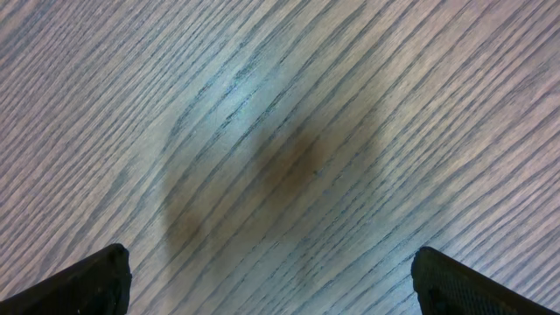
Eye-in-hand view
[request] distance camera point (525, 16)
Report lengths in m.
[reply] 0.139 m
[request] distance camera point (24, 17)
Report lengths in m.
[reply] 0.141 m
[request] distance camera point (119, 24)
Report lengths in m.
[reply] 0.141 m
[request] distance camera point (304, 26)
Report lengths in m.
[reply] 0.140 m
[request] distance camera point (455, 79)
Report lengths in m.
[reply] 0.142 m
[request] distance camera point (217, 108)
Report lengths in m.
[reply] 0.145 m
